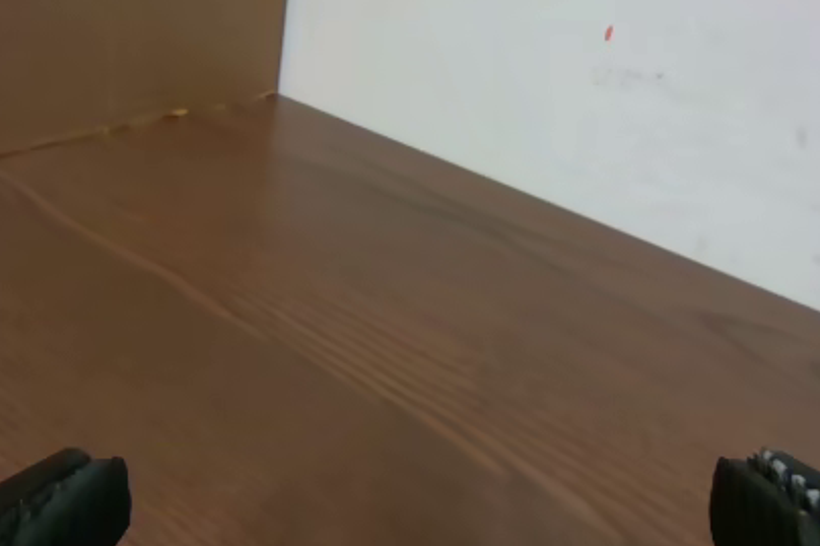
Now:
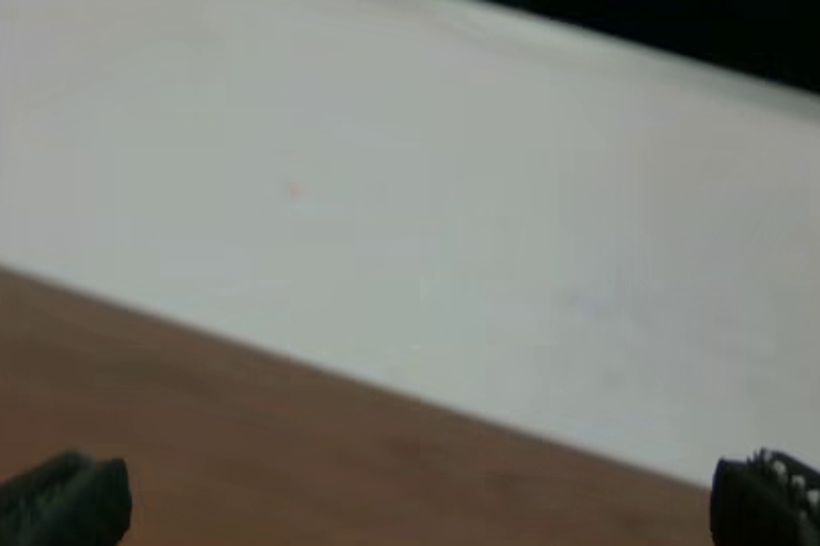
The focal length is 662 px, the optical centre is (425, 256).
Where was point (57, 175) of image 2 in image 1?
[373, 19]
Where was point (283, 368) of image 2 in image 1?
[579, 223]
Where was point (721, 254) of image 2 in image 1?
out of view
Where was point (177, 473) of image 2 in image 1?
[483, 304]
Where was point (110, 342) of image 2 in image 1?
[416, 181]
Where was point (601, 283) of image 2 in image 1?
out of view
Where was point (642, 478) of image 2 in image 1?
out of view
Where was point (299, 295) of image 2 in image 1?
[603, 148]
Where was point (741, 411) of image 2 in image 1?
out of view
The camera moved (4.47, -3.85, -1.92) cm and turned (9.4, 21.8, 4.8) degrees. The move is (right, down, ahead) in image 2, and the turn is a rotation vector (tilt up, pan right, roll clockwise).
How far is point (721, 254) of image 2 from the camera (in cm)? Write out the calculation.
Same point in image 1: out of view, so can't triangulate
Depth ≈ 59.9 cm
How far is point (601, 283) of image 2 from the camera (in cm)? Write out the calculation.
Same point in image 1: out of view, so can't triangulate
Depth ≈ 61.9 cm
